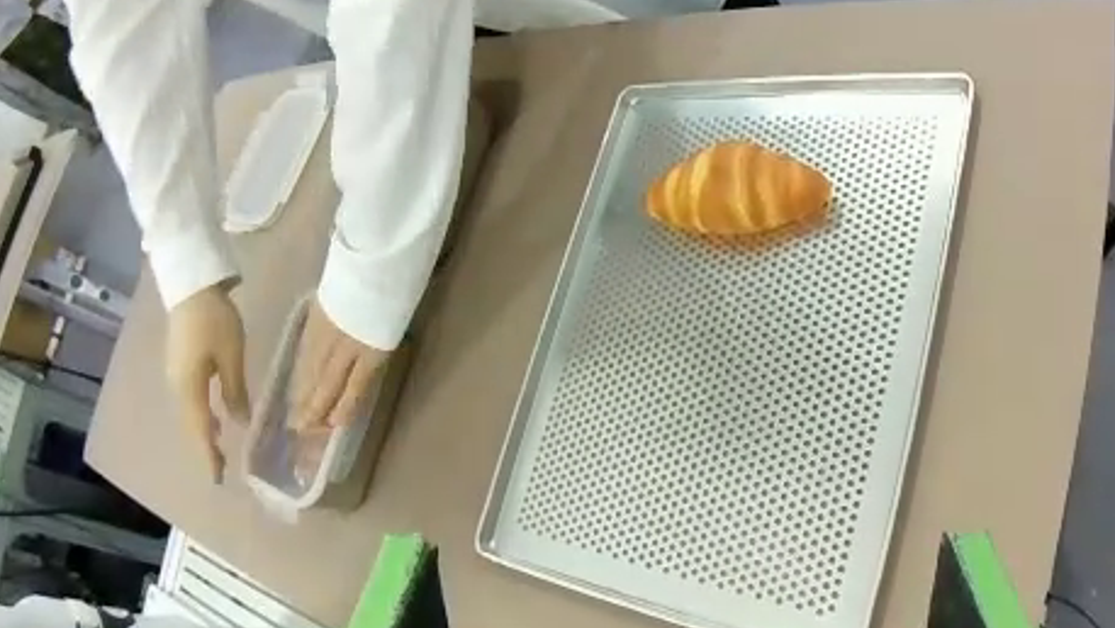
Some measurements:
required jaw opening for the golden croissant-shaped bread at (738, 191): 0.07 m.
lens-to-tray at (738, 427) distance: 0.59 m.
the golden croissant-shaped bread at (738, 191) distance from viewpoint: 0.61 m.
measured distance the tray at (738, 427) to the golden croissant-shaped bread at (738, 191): 0.16 m.
